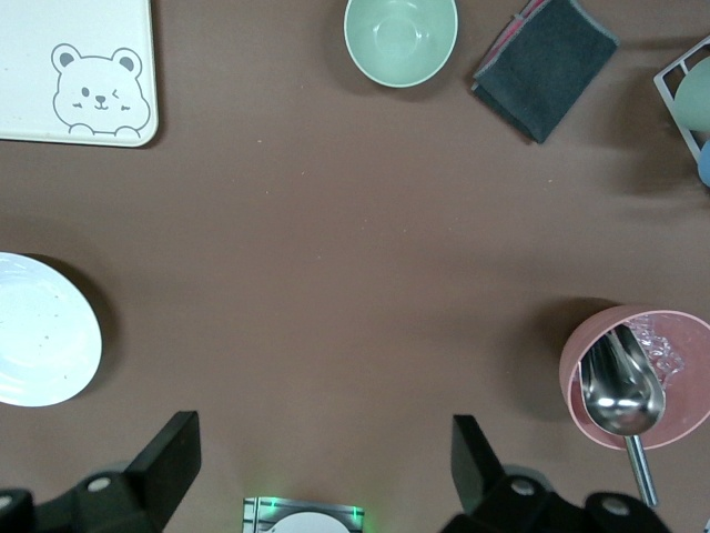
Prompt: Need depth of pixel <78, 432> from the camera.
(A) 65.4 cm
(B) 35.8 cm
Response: (A) 65.4 cm

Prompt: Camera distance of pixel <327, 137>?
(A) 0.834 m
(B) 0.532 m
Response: (B) 0.532 m

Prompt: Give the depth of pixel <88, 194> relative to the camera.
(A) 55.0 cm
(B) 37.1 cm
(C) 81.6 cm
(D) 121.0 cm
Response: (A) 55.0 cm

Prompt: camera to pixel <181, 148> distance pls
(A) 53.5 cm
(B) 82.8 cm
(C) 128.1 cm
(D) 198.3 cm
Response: (A) 53.5 cm

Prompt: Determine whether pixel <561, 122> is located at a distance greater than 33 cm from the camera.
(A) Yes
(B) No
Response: (A) Yes

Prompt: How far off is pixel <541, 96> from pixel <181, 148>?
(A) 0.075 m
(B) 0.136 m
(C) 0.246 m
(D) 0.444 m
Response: (D) 0.444 m

